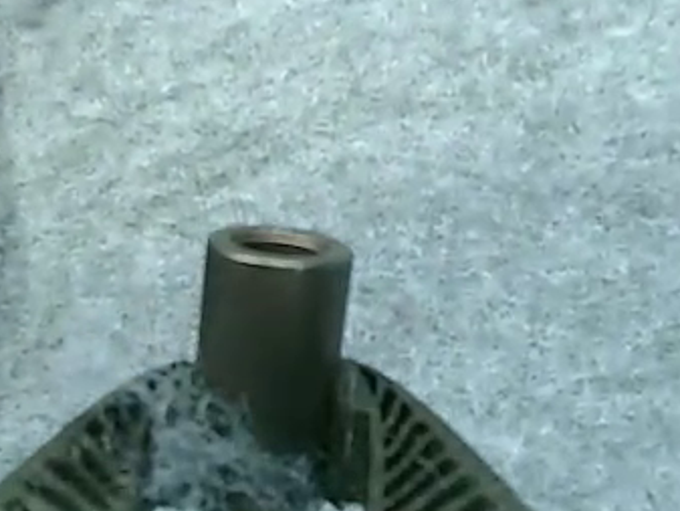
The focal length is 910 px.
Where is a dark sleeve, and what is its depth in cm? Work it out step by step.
Location: (275, 318)
Edges: (200, 332), (343, 346)
Apparent size = sqrt((343 - 200)^2 + (346 - 332)^2) = 144 px
True size ≈ 1.7 cm
Depth = focal length * true size / apparent size = 910 * 1.7 / 144 = 10.7 cm
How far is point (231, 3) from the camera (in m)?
0.199
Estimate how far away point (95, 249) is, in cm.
18.1
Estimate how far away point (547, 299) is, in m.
0.173
